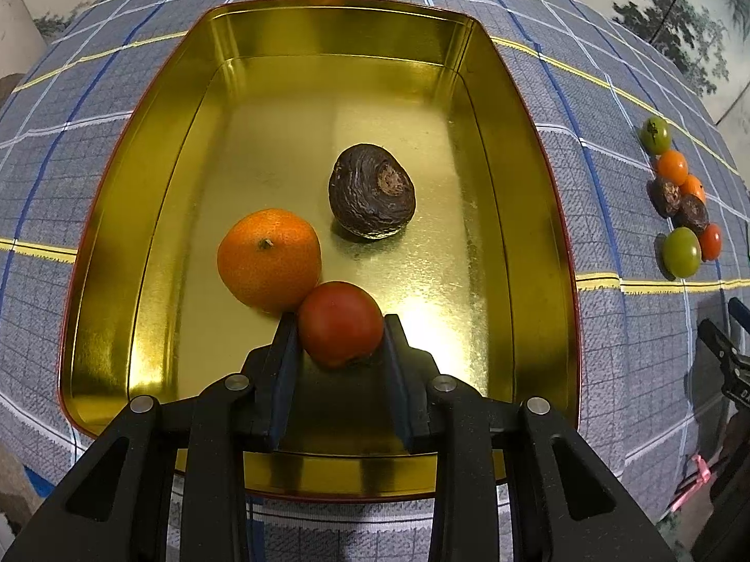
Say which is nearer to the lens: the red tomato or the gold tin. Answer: Looks like the red tomato.
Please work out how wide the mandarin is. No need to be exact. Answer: About 0.04 m.
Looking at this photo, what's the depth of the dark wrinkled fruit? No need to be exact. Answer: Depth: 0.12 m.
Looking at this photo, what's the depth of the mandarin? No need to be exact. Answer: 0.11 m from the camera.
